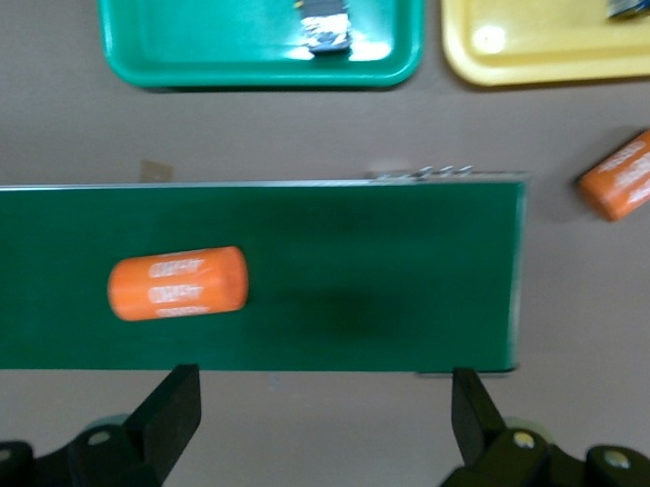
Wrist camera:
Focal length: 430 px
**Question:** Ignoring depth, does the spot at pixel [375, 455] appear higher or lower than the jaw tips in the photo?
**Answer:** lower

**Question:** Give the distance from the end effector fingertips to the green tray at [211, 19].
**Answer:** 12.4 inches

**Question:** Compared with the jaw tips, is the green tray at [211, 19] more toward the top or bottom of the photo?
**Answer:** top

